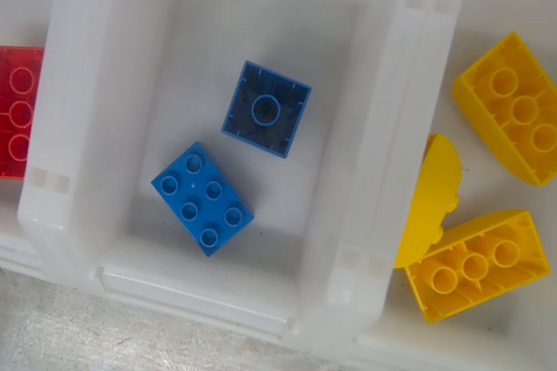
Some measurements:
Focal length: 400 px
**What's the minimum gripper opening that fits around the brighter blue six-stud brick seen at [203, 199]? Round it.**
The brighter blue six-stud brick seen at [203, 199]: about 3 cm.

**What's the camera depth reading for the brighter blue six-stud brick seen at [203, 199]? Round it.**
It's roughly 21 cm from the lens.

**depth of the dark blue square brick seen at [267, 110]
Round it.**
Approximately 18 cm.

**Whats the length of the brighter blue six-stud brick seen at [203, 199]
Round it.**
Roughly 5 cm at its longest.

